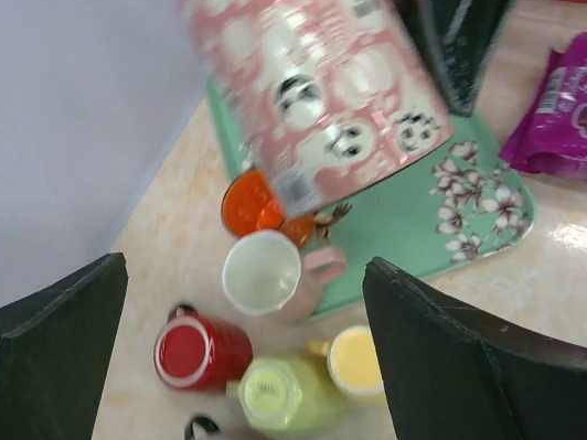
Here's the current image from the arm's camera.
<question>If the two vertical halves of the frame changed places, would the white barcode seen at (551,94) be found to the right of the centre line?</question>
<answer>no</answer>
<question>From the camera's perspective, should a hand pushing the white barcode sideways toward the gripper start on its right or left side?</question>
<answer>right</answer>
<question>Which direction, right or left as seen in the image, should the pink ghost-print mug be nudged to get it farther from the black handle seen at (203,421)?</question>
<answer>right</answer>
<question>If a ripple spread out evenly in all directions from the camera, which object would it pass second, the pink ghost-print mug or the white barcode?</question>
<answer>the white barcode</answer>
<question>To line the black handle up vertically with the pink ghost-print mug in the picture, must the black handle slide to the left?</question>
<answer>no</answer>
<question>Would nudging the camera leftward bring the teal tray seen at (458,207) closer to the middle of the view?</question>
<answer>no</answer>
